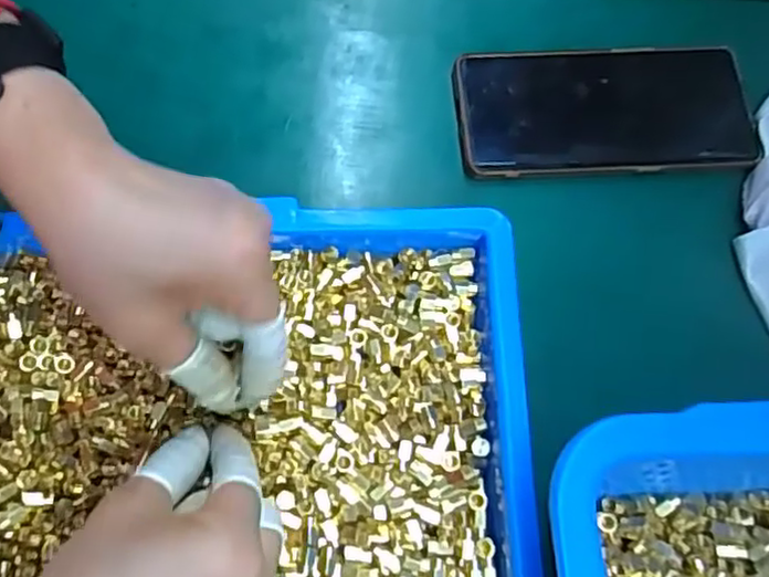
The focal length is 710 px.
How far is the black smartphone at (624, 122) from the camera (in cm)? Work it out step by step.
Opposite edges: (457, 120), (749, 110)
Real size across the view ~ 16.4 cm
Size in the image = sqrt((749 - 457)**2 + (120 - 110)**2) = 292 px
Depth = focal length * real size / size in the image = 710 * 16.4 / 292 = 39.9 cm
